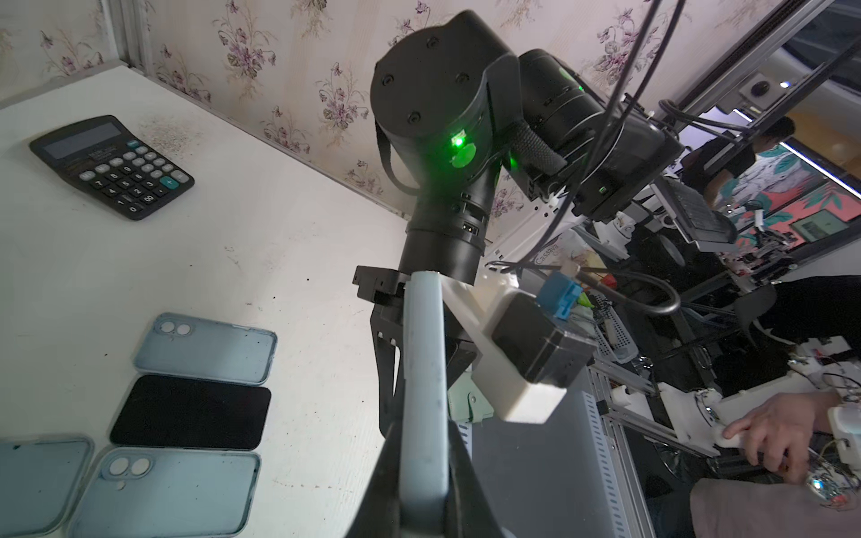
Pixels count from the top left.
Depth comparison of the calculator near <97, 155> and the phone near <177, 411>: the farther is the calculator.
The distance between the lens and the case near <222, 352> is 41.7 centimetres.
